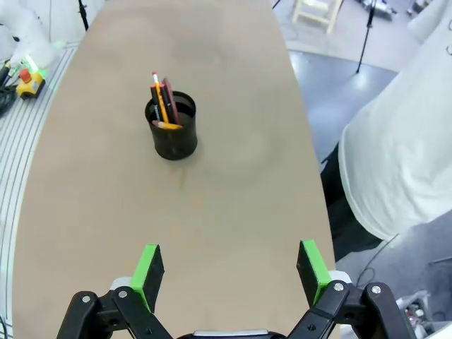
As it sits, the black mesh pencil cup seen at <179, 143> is 9 cm tall.
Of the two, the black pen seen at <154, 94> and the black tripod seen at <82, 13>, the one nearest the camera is the black pen.
